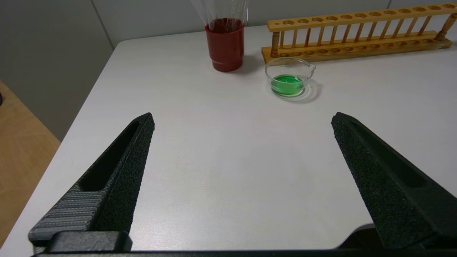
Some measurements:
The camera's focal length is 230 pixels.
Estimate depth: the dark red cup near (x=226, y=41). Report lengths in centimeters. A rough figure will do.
approximately 45 cm
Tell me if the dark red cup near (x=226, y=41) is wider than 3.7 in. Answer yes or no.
no
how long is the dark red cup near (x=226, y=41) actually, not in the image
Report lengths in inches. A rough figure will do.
approximately 4 in
